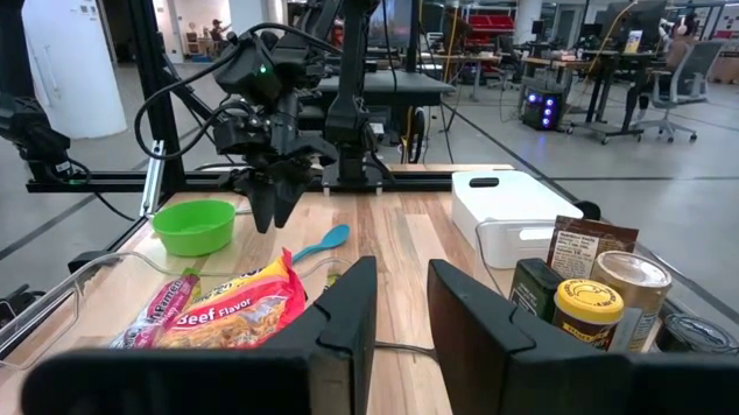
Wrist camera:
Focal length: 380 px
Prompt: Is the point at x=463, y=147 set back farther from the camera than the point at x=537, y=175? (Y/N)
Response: Y.

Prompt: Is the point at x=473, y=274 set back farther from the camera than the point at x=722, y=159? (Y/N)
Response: N.

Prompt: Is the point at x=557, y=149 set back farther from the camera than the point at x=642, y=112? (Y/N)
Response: N.

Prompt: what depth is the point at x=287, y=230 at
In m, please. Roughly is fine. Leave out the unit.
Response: 0.6

